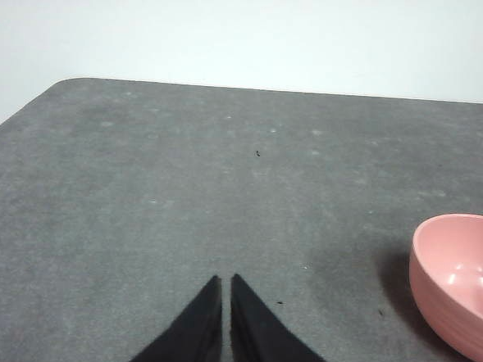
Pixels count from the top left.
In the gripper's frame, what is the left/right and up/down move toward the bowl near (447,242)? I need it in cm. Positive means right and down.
[16.7, 6.1]

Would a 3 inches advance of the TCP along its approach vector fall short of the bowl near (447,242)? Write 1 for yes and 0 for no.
1

